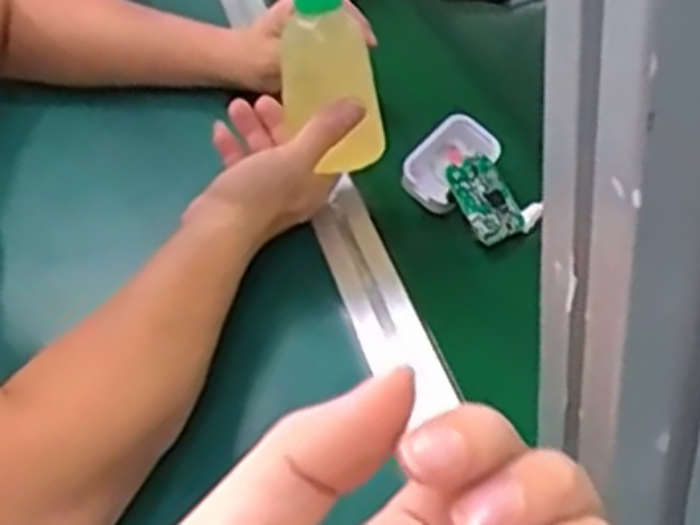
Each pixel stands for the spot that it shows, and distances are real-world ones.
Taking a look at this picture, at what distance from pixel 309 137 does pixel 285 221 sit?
6.3cm

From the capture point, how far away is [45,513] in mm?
468

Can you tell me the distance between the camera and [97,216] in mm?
851

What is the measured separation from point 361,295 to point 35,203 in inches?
12.25

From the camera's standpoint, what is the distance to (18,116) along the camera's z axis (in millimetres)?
877

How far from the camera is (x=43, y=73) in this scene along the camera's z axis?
0.95 metres

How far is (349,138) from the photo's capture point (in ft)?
2.19

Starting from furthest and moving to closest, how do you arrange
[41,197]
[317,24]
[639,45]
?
[41,197], [317,24], [639,45]

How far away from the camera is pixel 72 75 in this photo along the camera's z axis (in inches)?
37.07

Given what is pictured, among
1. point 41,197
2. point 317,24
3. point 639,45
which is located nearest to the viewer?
point 639,45

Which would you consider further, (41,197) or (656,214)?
(41,197)

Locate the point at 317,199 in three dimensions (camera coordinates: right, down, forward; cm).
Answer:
(-2.1, -4.3, 68.8)

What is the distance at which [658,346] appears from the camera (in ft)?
0.67

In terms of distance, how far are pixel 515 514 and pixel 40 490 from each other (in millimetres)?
313

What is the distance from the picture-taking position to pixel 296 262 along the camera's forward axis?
659 millimetres

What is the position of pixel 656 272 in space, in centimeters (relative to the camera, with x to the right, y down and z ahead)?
(6.1, 0.2, 19.2)

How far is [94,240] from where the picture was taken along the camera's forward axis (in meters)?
0.84

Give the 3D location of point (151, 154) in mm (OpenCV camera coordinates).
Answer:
(-172, -94, 904)

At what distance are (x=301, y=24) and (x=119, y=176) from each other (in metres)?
0.28

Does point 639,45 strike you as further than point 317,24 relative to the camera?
No

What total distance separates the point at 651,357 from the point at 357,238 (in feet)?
1.63

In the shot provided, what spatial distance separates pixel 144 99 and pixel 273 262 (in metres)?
0.34
